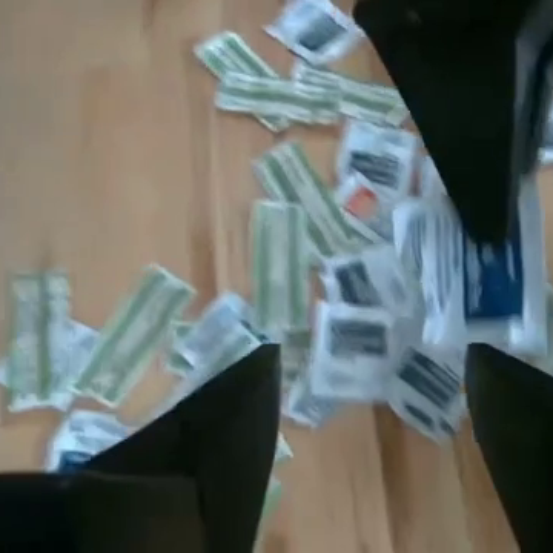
<question>Suppose the robot picks up the white packet at 377,151, then the green-and-white strip packet at 137,327. Which way does its hand move between the picks, left or right?</question>
<answer>Left.</answer>
<question>To hide the white packet at 377,151, which half of the photo should you cover, the left or right?</question>
<answer>Right.</answer>
<question>Would moving the gripper left in the camera's view bring it closer to the green-and-white strip packet at 137,327?</question>
<answer>Yes.</answer>
